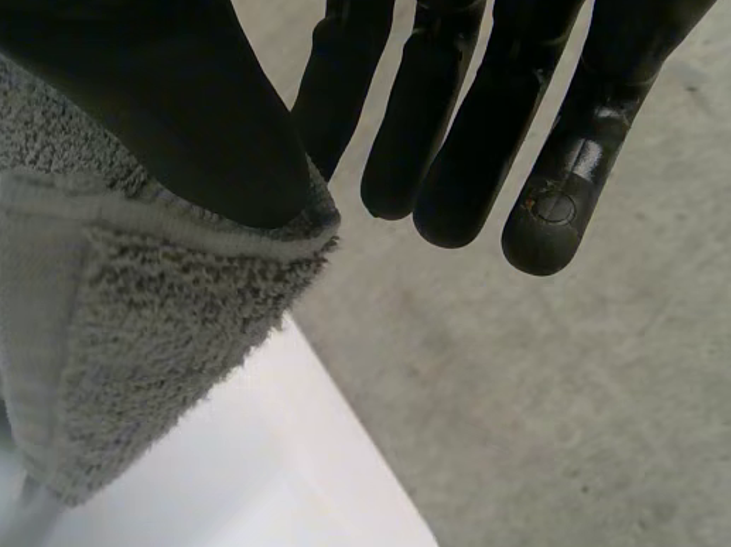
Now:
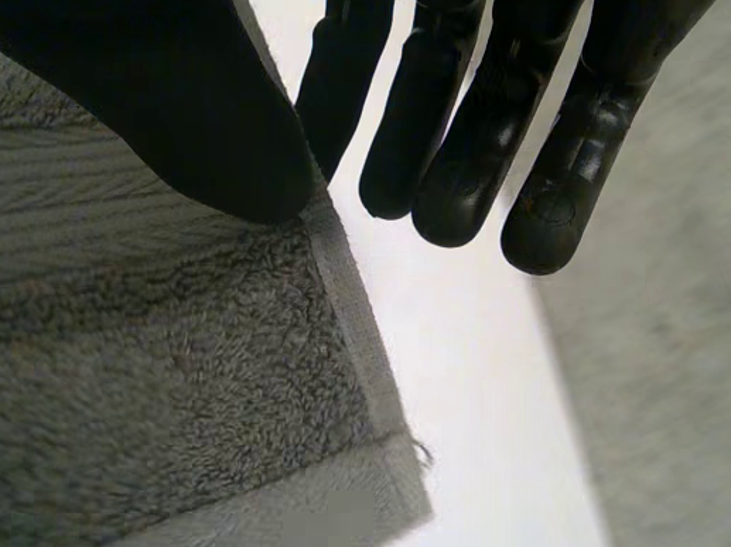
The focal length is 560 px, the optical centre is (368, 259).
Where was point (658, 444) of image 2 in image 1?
[438, 452]
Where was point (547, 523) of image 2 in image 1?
[374, 537]
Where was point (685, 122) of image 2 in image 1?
[380, 236]
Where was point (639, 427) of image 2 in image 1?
[424, 445]
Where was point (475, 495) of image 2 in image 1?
[305, 535]
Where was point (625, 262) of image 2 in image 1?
[377, 335]
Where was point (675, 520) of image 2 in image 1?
[466, 501]
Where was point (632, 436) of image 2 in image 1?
[422, 452]
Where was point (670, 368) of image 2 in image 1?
[427, 398]
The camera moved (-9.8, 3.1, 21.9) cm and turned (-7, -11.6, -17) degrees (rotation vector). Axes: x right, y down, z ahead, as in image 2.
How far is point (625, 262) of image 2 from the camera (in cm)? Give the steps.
Match in image 1: (377, 335)
Lens distortion: small
Without the rotation = (377, 335) rotated by (7, 11.6, 17) degrees = (477, 284)
Shift in x = 477 - 625 = -148 px
Pixels from centre = 477 - 368 = 109 px
Depth = (focal length * move right - pixels from centre * move ahead) / shift = (560 * (-9.8) - 109 * 21.9) / (-148) = (-5488 - 2387.1) / (-148) = -7875.1 / (-148) = 53.2 cm
